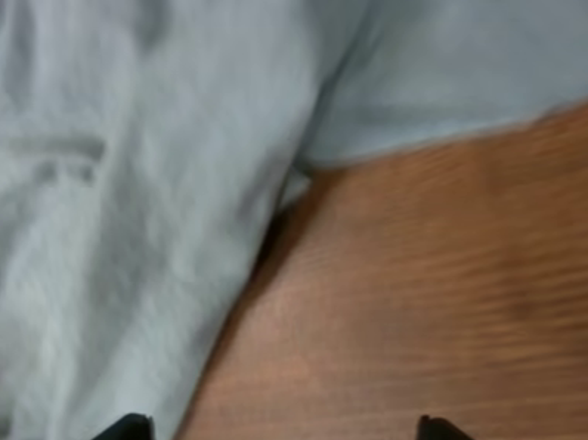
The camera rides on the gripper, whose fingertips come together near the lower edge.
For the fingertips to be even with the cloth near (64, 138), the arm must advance 14.4 centimetres.
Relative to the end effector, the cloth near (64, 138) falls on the left.
